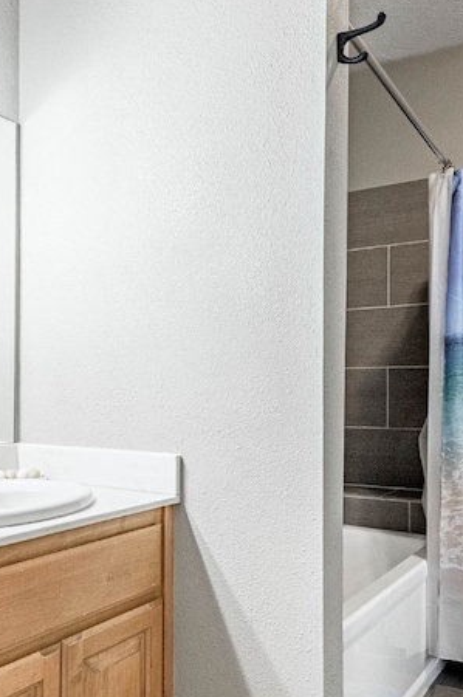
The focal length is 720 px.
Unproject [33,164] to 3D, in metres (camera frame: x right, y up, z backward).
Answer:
(-0.53, 0.49, -1.90)

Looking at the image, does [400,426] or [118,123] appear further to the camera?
[400,426]

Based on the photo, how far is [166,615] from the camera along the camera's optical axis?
1577 mm

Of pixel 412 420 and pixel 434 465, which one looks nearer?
pixel 434 465

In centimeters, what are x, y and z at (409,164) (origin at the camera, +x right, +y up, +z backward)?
(77, 80, -329)

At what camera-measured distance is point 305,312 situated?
149cm

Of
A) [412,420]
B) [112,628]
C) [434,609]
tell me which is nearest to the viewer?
[112,628]

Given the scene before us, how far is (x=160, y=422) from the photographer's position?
1651 millimetres

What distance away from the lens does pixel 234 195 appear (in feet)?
5.20

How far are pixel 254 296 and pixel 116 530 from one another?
0.57 meters

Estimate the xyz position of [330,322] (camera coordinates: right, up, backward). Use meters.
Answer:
(0.20, 0.05, -1.50)

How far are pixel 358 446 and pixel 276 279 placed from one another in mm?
1879

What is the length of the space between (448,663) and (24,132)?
7.70 ft

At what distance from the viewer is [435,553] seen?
2.54 m

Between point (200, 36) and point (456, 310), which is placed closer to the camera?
point (200, 36)

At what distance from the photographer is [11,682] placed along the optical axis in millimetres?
1134

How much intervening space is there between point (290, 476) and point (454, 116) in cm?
228

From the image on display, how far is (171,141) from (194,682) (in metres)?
1.23

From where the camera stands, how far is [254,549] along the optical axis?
5.00 feet

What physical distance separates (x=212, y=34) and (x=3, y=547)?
1.18 m

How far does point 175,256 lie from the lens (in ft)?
5.41

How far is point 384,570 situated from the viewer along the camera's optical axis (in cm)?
276

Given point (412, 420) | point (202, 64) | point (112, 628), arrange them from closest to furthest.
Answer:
point (112, 628)
point (202, 64)
point (412, 420)
